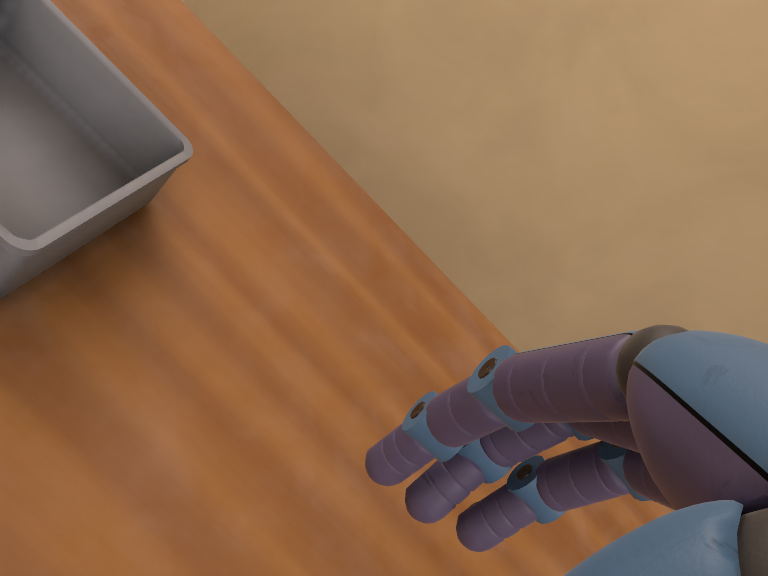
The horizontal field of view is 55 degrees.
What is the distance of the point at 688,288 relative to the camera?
1.810 m

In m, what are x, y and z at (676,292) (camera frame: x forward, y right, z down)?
(1.826, 0.724, 0.011)

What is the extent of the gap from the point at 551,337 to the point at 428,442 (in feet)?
6.108

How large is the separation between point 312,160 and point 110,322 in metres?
0.226

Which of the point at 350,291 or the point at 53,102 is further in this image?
the point at 350,291

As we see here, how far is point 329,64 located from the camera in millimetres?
1845

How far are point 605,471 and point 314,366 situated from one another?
9.64 inches

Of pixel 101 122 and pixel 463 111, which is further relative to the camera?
pixel 463 111

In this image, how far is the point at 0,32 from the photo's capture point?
1.249 feet

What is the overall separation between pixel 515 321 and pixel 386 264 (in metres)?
1.551

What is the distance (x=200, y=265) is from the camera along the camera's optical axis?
0.401 m

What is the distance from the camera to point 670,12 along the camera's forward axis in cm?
153.4

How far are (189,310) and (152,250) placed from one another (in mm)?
38

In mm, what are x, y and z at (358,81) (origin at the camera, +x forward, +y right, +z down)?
(1840, -64, -515)

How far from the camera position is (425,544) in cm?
40.0

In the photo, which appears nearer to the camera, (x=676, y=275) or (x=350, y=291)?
(x=350, y=291)

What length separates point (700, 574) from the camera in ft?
0.252

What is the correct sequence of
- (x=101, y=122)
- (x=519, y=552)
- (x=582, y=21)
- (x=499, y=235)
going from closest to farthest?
(x=101, y=122), (x=519, y=552), (x=582, y=21), (x=499, y=235)

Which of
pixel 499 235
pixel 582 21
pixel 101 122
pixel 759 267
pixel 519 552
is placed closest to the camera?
pixel 101 122

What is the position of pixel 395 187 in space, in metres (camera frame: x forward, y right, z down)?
(1.949, 0.030, -0.266)

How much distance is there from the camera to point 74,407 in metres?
0.310

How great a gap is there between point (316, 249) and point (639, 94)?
1368 mm

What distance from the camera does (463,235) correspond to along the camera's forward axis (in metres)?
1.950
